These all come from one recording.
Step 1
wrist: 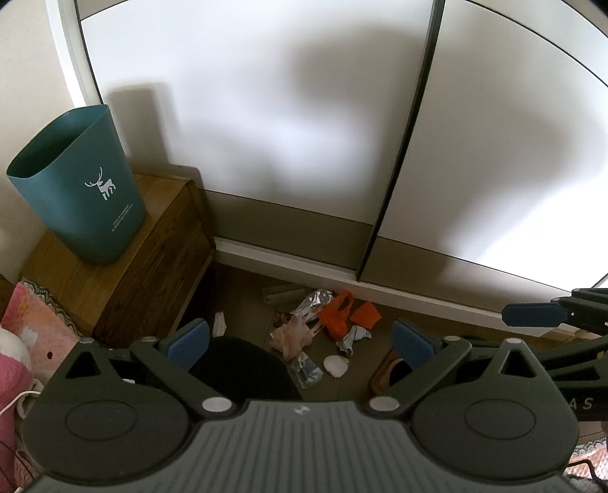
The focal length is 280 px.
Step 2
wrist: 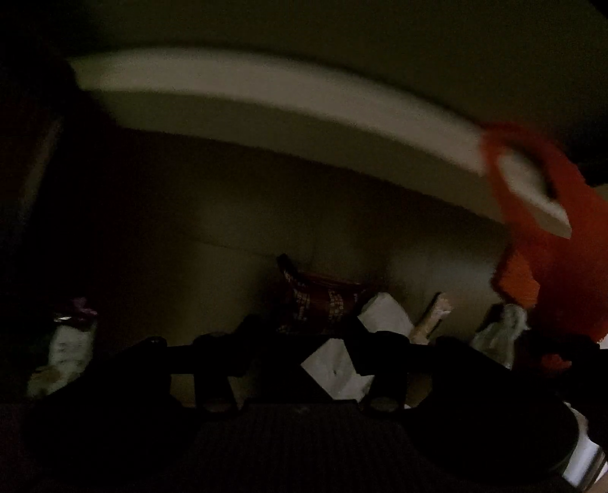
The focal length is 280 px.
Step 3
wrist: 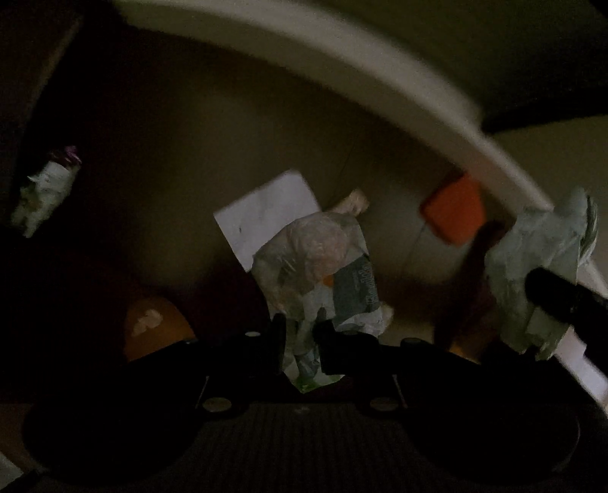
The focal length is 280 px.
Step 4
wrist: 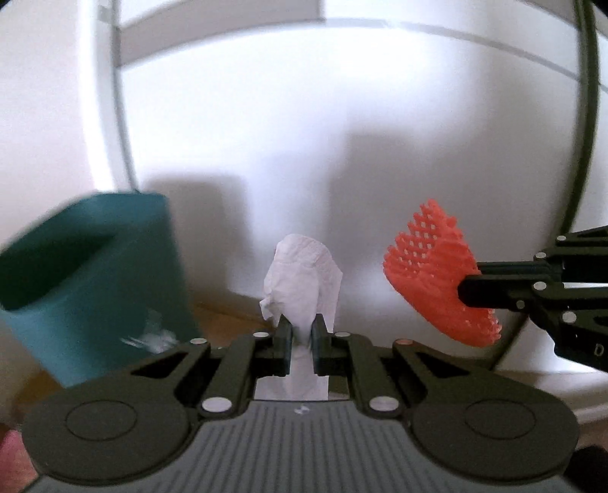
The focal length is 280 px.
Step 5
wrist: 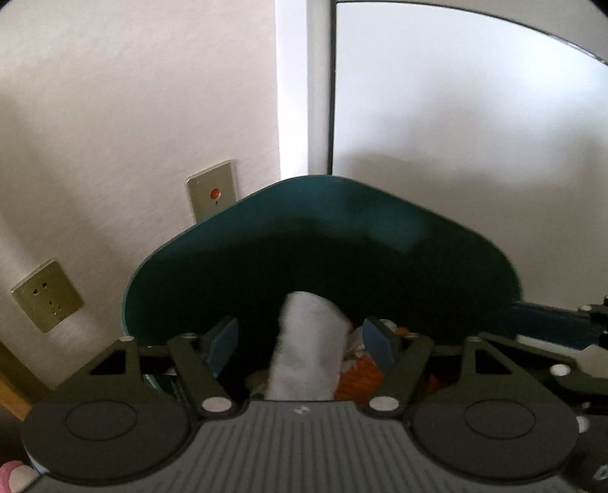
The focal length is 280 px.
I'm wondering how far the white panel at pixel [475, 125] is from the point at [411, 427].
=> 15.2 in
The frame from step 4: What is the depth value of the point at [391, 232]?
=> 19.3 in
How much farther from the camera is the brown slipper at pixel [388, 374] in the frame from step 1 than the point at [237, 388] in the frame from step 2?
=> 15.1 in
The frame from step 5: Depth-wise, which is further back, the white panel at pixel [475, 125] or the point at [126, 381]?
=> The white panel at pixel [475, 125]
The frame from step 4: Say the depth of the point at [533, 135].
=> 12.5 in
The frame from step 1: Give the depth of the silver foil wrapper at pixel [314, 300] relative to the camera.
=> 30.8 in
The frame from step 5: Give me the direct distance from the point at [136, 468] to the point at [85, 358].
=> 16.2 in
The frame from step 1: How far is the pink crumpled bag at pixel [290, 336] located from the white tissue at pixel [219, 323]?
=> 8.4 in
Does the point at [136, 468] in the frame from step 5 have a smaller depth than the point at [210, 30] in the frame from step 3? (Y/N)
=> Y
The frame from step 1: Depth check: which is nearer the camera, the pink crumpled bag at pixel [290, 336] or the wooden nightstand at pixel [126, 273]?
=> The wooden nightstand
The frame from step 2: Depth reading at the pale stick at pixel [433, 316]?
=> 12.4 in
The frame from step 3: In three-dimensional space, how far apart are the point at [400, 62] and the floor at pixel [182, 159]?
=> 11.7 in
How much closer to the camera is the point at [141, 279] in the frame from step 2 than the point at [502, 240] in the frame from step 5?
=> 3.4 in
